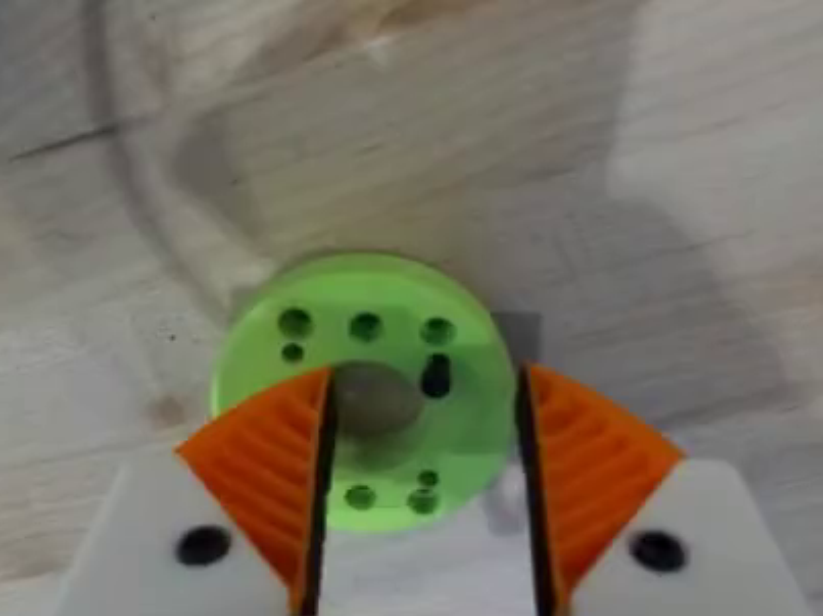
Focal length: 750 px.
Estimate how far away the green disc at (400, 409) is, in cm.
22.3
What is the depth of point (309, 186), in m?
0.203
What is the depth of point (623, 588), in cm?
11.4
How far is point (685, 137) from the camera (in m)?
0.196
